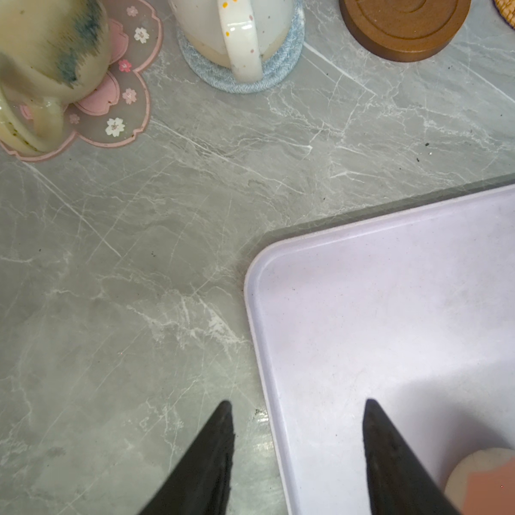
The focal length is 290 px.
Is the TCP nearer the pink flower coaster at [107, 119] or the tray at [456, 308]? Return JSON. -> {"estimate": "tray"}
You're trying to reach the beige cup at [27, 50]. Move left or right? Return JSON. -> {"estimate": "left"}
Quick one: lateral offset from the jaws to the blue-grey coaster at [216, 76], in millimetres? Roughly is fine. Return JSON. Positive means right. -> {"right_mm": -63}
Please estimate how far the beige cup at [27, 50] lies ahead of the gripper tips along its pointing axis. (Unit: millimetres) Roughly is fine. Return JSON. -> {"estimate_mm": 132}
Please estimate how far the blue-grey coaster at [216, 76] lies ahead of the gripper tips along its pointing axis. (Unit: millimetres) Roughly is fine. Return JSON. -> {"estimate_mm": 205}
